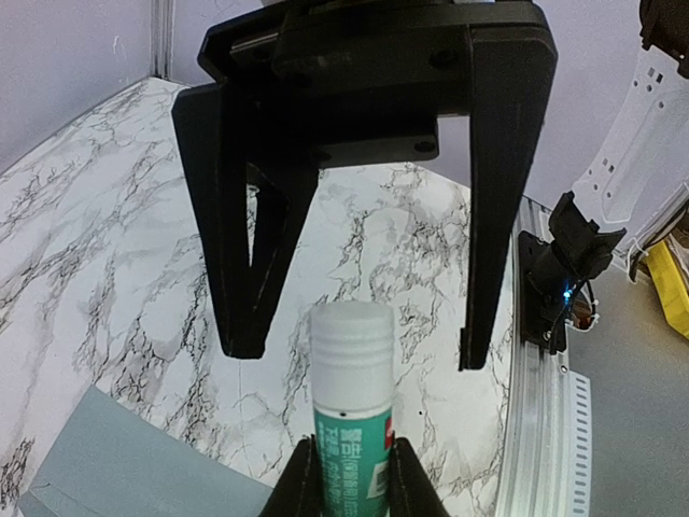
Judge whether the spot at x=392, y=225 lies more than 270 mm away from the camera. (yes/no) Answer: yes
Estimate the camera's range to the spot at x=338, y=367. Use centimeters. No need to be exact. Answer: 7 cm, roughly.
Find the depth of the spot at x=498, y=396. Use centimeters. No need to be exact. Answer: Close to 33 cm.
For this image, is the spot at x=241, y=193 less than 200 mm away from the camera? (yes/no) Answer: yes
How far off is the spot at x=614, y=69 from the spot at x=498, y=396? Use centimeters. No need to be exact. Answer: 49 cm or so.
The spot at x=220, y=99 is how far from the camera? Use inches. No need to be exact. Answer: The spot at x=220, y=99 sits about 3 in away.
